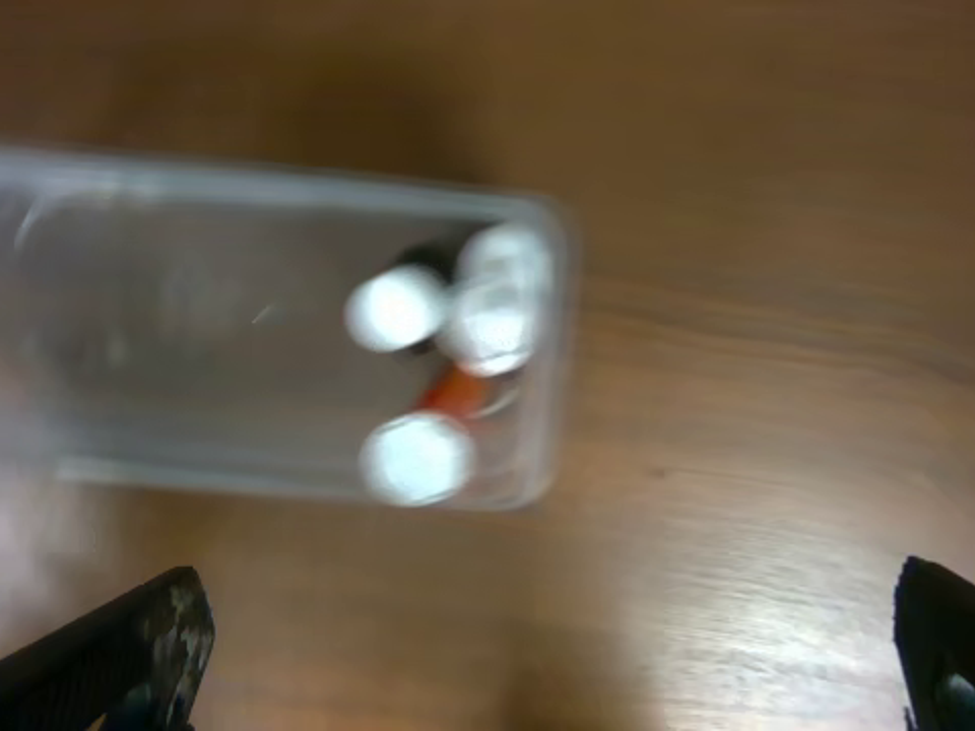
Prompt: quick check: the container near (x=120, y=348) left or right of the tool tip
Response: Left.

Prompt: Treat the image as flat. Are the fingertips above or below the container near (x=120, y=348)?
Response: Below.

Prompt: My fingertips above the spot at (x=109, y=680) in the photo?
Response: Yes.

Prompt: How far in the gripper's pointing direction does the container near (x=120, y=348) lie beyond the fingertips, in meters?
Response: 0.277 meters.

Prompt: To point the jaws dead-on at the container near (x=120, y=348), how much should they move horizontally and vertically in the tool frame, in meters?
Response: Left: 0.239 meters, down: 0.079 meters.

